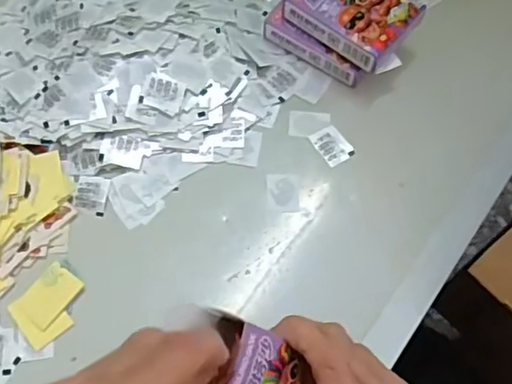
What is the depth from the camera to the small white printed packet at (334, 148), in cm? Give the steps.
Edge pixels: (319, 130), (344, 161)
True size parallel to the image plane ≈ 3.2 cm
Size in the image = √((344 - 319)² + (161 - 130)²) = 40 px
Focal length ≈ 570 px
Distance from the camera = focal length × true size / size in the image = 570 × 3.2 / 40 = 45.6 cm
